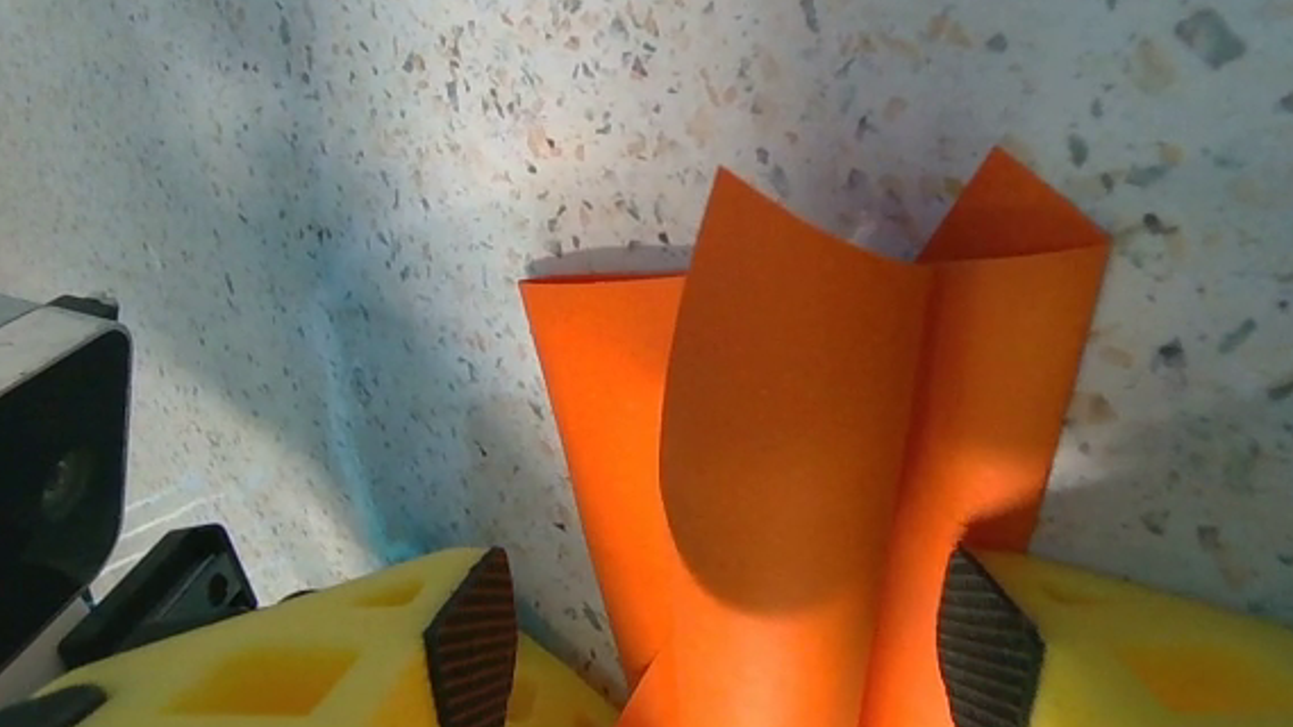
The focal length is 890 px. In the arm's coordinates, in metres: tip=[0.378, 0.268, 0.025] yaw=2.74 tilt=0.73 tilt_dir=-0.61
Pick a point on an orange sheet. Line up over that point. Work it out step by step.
Orange sheet: pixel (862, 405)
Spot straight below the gripper: (730, 591)
Error right in the picture ≈ 0.012 m
Error up in the picture ≈ 0.025 m
Picture right, in the arm's axes = (cos(yaw), sin(yaw)) = (cos(2.74), sin(2.74)) = (-0.920, 0.391)
Picture up, in the arm's axes = (-sin(yaw), cos(yaw)) = (-0.391, -0.920)
Move = error right · picture right + error up · picture up = 0.012 · (-0.920, 0.391) + 0.025 · (-0.391, -0.920) = (-0.021, -0.018) m
Target = tip + move = (0.378, 0.268) + (-0.021, -0.018) = (0.357, 0.250) m
Length of the move = √((-0.021)² + (-0.018)²) = 0.028 m
Lined up already (within 0.02 m)? 0.028 ≥ 0.02, so no
